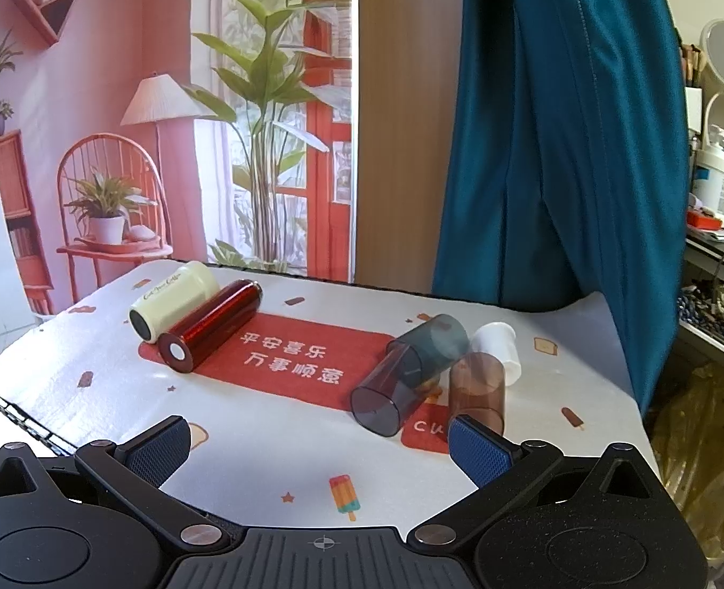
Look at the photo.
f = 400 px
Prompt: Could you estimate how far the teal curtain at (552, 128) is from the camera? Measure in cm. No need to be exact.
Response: 46cm

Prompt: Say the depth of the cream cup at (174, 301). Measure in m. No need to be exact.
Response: 0.54m

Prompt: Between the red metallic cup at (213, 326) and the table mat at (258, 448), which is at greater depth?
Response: The red metallic cup

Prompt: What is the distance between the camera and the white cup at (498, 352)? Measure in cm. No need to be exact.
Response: 47cm

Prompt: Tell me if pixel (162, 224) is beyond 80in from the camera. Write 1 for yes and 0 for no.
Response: 0

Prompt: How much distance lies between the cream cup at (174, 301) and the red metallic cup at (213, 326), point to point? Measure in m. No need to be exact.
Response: 0.08m

